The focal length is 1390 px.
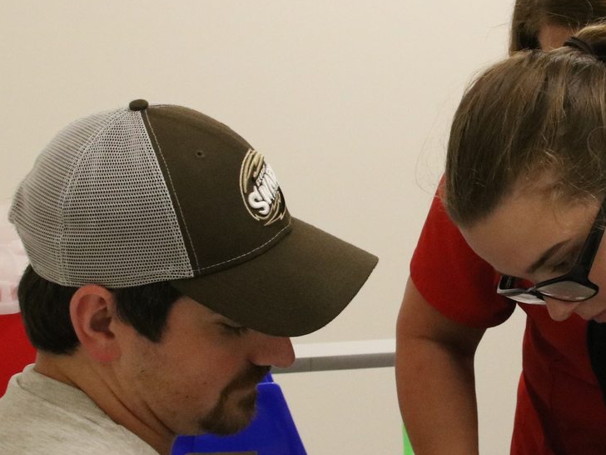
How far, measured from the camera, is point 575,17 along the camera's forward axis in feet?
5.51

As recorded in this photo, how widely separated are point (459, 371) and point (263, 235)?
0.79 meters

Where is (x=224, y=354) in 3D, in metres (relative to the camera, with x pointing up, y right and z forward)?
(-0.12, -0.07, 1.29)

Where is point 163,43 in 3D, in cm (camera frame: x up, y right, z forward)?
(54, -41, 423)

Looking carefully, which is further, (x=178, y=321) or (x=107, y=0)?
(x=107, y=0)

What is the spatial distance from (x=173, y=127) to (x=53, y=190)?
0.39ft

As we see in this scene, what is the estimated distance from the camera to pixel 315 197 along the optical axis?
14.2 feet

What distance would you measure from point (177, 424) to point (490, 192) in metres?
0.36

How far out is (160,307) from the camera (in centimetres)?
125

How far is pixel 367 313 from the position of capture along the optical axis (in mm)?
4363

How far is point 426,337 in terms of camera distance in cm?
198

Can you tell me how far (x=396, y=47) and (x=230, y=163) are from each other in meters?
3.10

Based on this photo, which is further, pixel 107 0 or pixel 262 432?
pixel 107 0

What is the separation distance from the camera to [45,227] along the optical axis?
49.7 inches

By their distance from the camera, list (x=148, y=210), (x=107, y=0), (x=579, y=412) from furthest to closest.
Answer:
1. (x=107, y=0)
2. (x=579, y=412)
3. (x=148, y=210)

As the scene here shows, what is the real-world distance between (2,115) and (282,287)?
10.2 feet

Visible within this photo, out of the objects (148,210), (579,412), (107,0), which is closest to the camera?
(148,210)

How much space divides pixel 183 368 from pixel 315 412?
3.15 m

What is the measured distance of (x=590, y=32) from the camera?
1.31 m

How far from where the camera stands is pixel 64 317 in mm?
1275

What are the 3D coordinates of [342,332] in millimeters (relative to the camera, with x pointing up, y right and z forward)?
(-331, 125, 4382)

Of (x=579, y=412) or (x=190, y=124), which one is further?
(x=579, y=412)

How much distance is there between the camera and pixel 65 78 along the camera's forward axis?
4.21 meters
